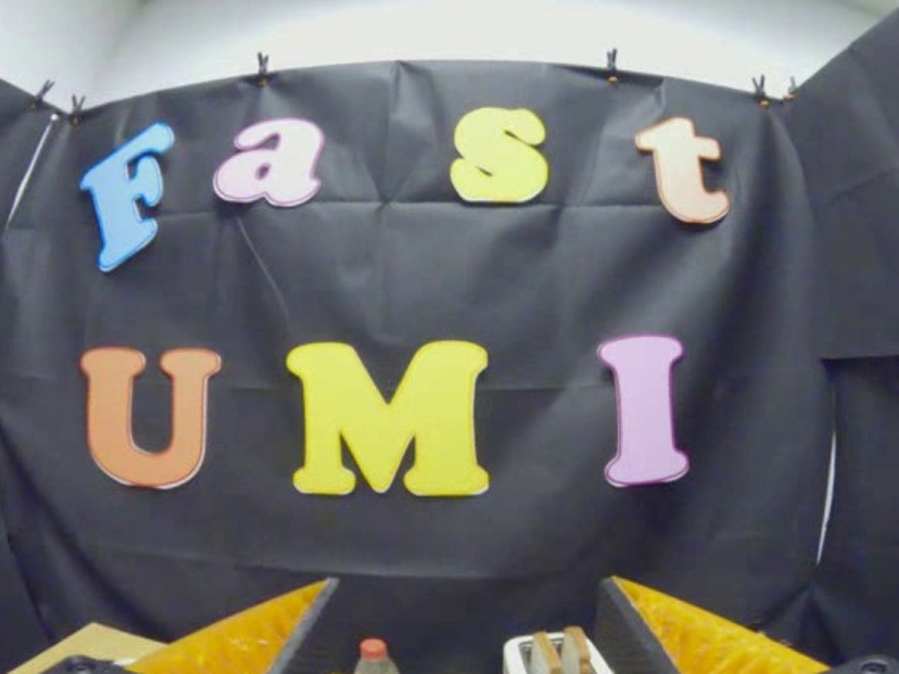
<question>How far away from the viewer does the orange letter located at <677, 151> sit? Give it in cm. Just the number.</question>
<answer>96.7</answer>
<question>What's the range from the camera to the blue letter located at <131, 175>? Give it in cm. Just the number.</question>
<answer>89.8</answer>
